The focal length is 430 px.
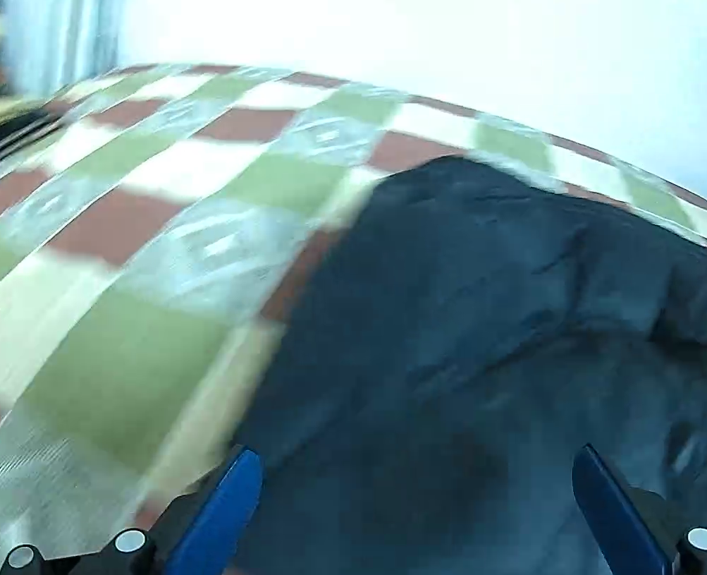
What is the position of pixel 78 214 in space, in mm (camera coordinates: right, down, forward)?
(-230, -65, 306)

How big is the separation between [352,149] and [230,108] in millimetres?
192

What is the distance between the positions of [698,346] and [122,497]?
30.4cm

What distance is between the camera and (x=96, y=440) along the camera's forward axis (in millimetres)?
166

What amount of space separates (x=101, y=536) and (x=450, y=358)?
0.548ft

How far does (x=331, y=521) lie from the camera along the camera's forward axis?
4.95 inches

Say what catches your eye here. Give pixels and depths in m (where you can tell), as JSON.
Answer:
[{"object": "checked bed cover", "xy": [101, 275], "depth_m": 0.250}, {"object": "dark navy puffer jacket", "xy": [560, 374]}]

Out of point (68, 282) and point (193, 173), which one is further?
point (193, 173)

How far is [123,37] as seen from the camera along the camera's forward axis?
28.67 inches

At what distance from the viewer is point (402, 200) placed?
24.1 cm

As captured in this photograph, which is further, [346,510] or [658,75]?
[658,75]

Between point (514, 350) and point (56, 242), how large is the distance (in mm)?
321

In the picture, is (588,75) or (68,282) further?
(588,75)

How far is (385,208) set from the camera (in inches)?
9.35

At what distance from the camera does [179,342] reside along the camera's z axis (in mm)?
216

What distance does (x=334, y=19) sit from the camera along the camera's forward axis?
601 millimetres

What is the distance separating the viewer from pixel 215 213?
0.313 m

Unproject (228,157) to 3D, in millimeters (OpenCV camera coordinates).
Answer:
(-120, -123, 388)
